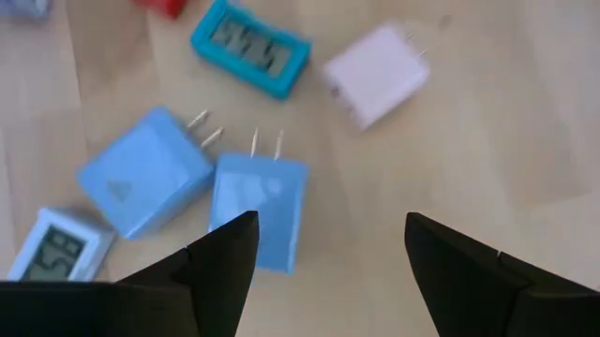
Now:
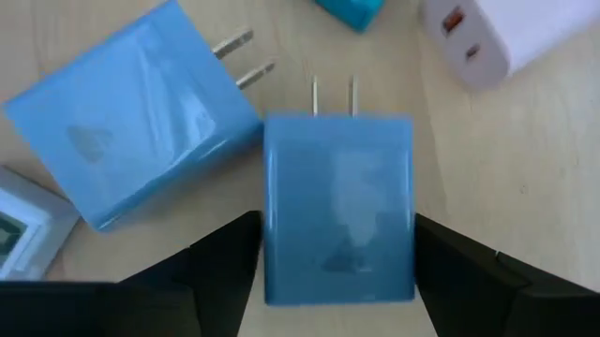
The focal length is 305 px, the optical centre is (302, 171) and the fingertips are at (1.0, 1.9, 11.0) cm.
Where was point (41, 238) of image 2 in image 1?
[95, 247]
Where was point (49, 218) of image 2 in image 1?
[99, 235]
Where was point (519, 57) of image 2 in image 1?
[372, 114]
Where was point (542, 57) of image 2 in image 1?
[398, 107]
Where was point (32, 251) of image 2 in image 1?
[90, 255]
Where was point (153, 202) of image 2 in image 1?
[157, 221]
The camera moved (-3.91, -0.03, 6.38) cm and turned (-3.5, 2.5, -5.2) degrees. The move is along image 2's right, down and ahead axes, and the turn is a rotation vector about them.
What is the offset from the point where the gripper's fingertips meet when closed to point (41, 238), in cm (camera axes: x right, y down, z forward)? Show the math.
Match in image 1: (95, 247)
Lens distortion: small
Corrected for the turn = (95, 247) rotated by (3.5, -2.5, 5.2) degrees = (72, 210)
Disparity in x = 72 - 41 = 31 px
Pixels from centre = 72 - 302 = -230 px
Depth = (focal length * move right - pixels from centre * move ahead) / disparity = (305 * (-3.91) - (-230) * 6.38) / 31 = (-1192.55 - (-1467.4)) / 31 = 274.85 / 31 = 8.9 cm
Right of the camera ≈ -7.8 cm
Down from the camera ≈ 2.0 cm
Offset = (right, down, depth) - fingertips = (-7.8, 2.0, 8.9) - (1.0, 1.9, 11.0) = (-8.8, 0.1, -2.1) cm
If I closed now, would that point be between the fingertips? no
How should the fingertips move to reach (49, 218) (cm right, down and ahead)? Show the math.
Match in image 1: (99, 235)
Lens distortion: small
Corrected for the turn = (99, 235) rotated by (3.5, -2.5, 5.2) degrees = (77, 198)
Disparity in x = 77 - 49 = 28 px
Pixels from centre = 77 - 302 = -225 px
Depth = (focal length * move right - pixels from centre * move ahead) / disparity = (305 * (-3.91) - (-225) * 6.38) / 28 = (-1192.55 - (-1435.5)) / 28 = 242.95 / 28 = 8.7 cm
Right of the camera = (x - centre x) * depth / focal length = (49 - 302) * 8.7 / 305 = -7.2 cm
Down from the camera = (y - centre y) * depth / focal length = (218 - 171) * 8.7 / 305 = 1.3 cm
Offset = (right, down, depth) - fingertips = (-7.2, 1.3, 8.7) - (1.0, 1.9, 11.0) = (-8.2, -0.6, -2.3) cm
If I closed now, would that point be between the fingertips? no
